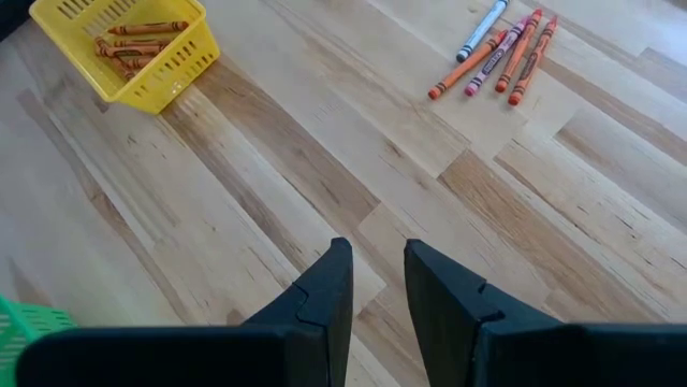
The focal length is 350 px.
Operator: if the hand moves 0.3 meters straight ahead, does it still fall short of the reddish-orange crayon seen at 487,47
Write 1 for yes and 0 for no.
Robot: 0
Operator: the yellow tray seen at 75,20 relative to the jaws, all three axes please
Use a full sentence.
Robot: The gripper-frame move from the fingertips to the yellow tray seen at 75,20 is 0.290 meters to the left, 0.097 meters up and 0.292 meters forward.
Operator: Looking at the image, how far left or right of the fingertips is the reddish-orange crayon seen at 487,47? Use a full sentence.
Robot: Measured sideways from the fingers, the position of the reddish-orange crayon seen at 487,47 is 0.109 meters to the right.
Operator: Which way in the onboard image, up or down, gets the tool pointing at the reddish-orange crayon seen at 487,47? Use a full sentence.
Robot: In the gripper's camera frame, the direction toward the reddish-orange crayon seen at 487,47 is up.
